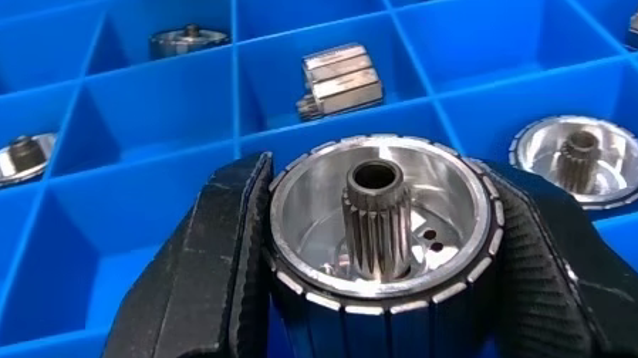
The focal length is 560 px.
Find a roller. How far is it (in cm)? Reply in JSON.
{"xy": [375, 262], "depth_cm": 7.6}
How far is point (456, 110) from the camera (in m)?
0.15
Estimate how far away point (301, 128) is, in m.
0.15
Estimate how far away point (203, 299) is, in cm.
6.2
